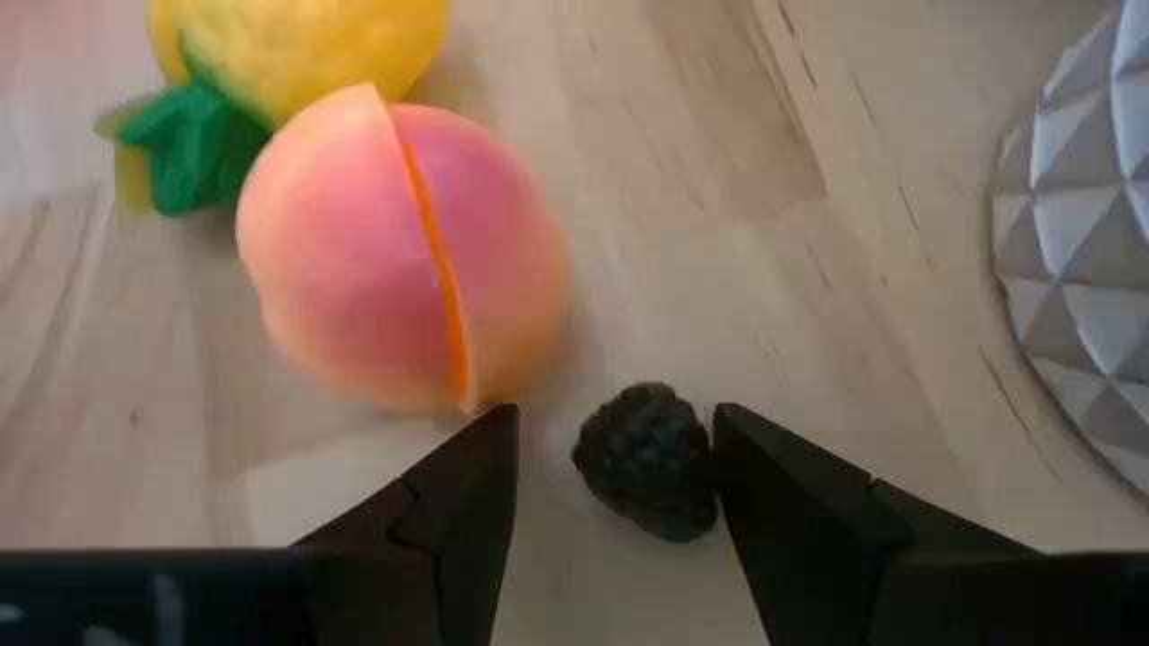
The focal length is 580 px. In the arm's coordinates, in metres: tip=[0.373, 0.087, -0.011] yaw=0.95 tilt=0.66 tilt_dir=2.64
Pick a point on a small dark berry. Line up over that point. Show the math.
Small dark berry: at (649, 456)
Spot straight below the gripper: (628, 426)
Offset right in the image ≈ 0.003 m
Offset up in the image ≈ -0.006 m
Image right, in the arm's axes = (cos(yaw), sin(yaw)) = (cos(0.95), sin(0.95)) = (0.582, 0.813)
Image up, in the arm's axes = (-sin(yaw), cos(yaw)) = (-0.813, 0.582)
Move = offset right × image right + offset up × image up = 0.003 × (0.582, 0.813) + (-0.006) × (-0.813, 0.582) = (0.007, -0.001) m
Goal = tip + move = (0.373, 0.087) + (0.007, -0.001) = (0.380, 0.086) m
Distance to move = √(0.007² + (-0.001)²) = 0.007 m
Lined up before moving (within 0.02 m)? 0.007 < 0.02, so yes
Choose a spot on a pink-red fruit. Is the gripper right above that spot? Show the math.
Pink-red fruit: at (404, 252)
Spot straight below the gripper: (628, 426)
Offset right in the image ≈ -0.031 m
Offset up in the image ≈ 0.020 m
Image right, in the arm's axes = (cos(yaw), sin(yaw)) = (cos(0.95), sin(0.95)) = (0.582, 0.813)
Image up, in the arm's axes = (-sin(yaw), cos(yaw)) = (-0.813, 0.582)
Move = offset right × image right + offset up × image up = -0.031 × (0.582, 0.813) + 0.020 × (-0.813, 0.582) = (-0.034, -0.014) m
Goal = tip + move = (0.373, 0.087) + (-0.034, -0.014) = (0.339, 0.073) m
Distance to move = √((-0.034)² + (-0.014)²) = 0.037 m
Lined up (within 0.02 m)? 0.037 ≥ 0.02, so no
